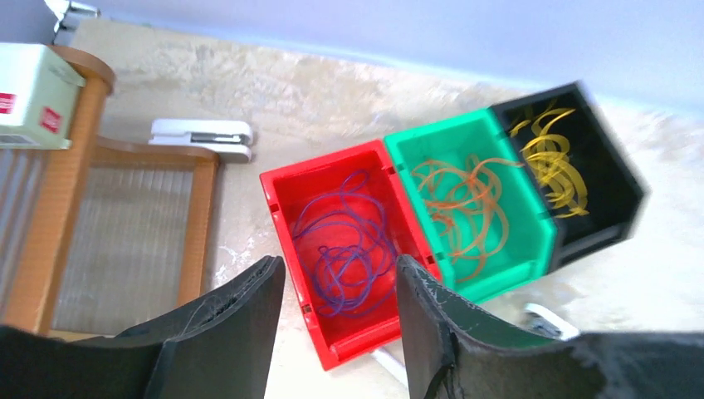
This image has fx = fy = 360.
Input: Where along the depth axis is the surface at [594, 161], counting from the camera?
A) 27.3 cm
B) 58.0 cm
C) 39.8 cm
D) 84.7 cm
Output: C) 39.8 cm
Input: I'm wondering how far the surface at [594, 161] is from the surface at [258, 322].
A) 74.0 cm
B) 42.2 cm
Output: B) 42.2 cm
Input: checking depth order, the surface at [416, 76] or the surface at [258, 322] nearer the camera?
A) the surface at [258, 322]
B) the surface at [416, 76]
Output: A) the surface at [258, 322]
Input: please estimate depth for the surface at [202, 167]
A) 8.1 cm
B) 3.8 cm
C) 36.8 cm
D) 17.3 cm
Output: C) 36.8 cm
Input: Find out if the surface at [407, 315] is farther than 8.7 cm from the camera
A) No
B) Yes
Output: B) Yes
